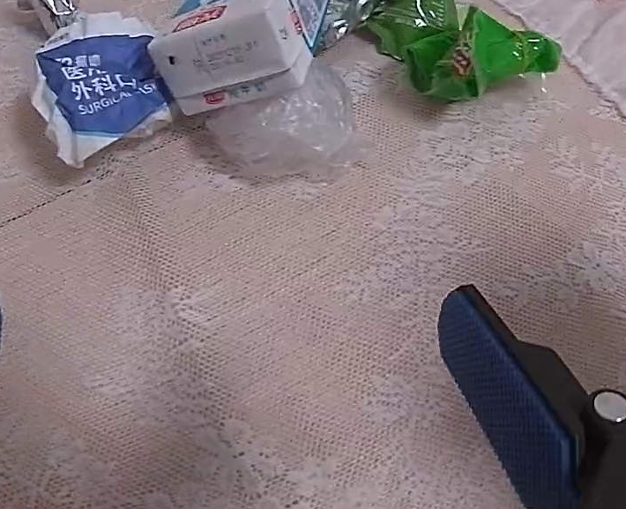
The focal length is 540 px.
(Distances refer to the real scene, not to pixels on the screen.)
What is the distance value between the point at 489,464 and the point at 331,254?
4.69 inches

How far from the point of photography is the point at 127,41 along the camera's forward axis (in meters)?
0.234

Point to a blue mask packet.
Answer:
(96, 93)

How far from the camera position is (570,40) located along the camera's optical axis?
1.088ft

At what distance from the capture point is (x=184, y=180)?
25.9cm

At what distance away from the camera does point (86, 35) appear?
8.90 inches

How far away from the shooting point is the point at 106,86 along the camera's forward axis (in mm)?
224

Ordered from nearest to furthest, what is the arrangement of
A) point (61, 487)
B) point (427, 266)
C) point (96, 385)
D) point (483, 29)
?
1. point (61, 487)
2. point (96, 385)
3. point (427, 266)
4. point (483, 29)

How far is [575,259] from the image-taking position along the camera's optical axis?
25.8 centimetres

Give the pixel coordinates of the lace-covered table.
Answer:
(229,367)

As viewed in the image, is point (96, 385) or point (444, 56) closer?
point (96, 385)

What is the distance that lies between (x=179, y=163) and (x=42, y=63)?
0.277 ft

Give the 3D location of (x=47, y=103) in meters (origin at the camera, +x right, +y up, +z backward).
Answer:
(-0.121, 0.066, -0.220)

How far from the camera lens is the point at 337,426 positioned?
0.214 m

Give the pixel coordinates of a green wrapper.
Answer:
[458,31]

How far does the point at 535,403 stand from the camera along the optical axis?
0.083 m

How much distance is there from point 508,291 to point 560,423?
180 millimetres

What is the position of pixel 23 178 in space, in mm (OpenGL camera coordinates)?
(-148, 35, -250)

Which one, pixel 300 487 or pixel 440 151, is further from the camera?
pixel 440 151

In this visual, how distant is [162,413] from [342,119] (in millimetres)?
151
